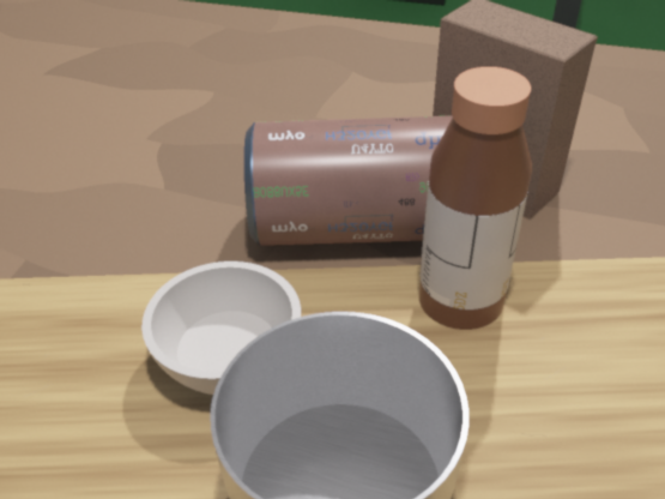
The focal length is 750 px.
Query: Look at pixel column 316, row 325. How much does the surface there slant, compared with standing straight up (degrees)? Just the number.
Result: 0
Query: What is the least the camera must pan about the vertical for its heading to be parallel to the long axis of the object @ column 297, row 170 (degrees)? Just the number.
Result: 90
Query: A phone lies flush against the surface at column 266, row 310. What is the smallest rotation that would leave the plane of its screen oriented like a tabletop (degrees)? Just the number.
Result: 62
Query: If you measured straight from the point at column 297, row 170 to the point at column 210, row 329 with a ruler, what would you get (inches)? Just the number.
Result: 4
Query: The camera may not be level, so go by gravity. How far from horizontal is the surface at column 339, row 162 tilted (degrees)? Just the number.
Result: 36
